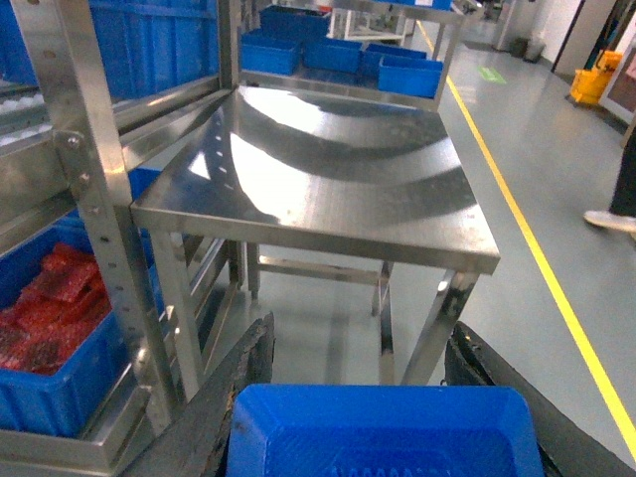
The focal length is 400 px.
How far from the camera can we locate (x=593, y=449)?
63 mm

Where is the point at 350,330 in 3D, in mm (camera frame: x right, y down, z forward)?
(80, 299, 1473)

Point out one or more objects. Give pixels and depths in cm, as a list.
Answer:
- rack [94, 198]: 52.8 cm

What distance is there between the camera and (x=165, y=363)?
81.0 cm

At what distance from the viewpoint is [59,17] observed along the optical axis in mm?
396

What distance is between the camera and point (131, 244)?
603 millimetres

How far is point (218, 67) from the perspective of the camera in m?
1.067

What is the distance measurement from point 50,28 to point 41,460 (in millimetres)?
744

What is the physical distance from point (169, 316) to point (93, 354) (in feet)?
0.493

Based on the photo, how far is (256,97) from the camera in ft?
3.357

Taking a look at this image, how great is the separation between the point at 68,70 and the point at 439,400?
51.4 cm

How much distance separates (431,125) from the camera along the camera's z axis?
1006mm

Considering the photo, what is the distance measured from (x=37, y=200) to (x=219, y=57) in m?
0.703

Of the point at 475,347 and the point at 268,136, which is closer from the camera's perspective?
the point at 475,347

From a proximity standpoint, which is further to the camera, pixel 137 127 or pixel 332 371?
pixel 332 371

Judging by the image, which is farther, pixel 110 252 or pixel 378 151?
pixel 378 151

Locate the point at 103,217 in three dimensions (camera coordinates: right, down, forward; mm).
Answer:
(-307, -43, 547)

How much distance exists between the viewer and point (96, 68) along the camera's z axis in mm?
457
